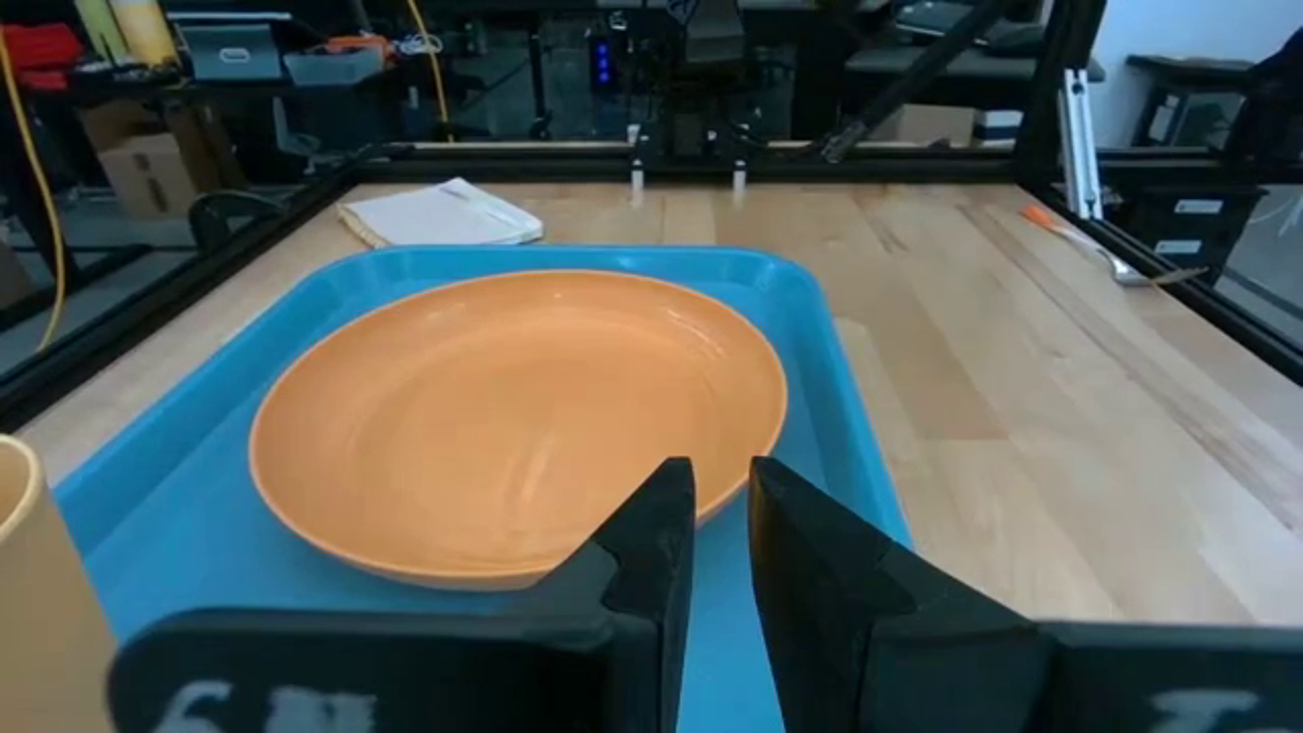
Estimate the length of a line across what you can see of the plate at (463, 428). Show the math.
True size ≈ 24.5 cm
Edge pixels: (274, 511), (762, 334)
Apparent size = √((762 - 274)² + (511 - 334)²) = 519 px
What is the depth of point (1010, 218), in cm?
61.9
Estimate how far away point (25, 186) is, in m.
2.111
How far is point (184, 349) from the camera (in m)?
0.425
